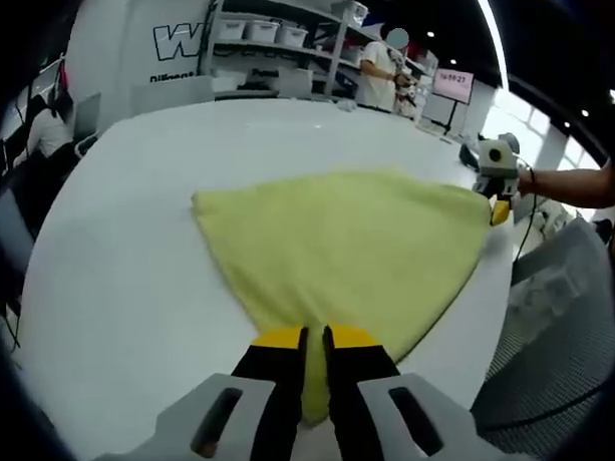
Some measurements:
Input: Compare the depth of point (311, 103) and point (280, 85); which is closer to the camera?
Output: Point (311, 103)
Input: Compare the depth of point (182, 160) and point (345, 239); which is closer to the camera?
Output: Point (345, 239)
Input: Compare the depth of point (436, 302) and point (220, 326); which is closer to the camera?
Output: Point (220, 326)
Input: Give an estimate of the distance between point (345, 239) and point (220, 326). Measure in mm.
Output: Roughly 128 mm
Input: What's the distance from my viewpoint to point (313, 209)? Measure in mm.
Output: Roughly 221 mm
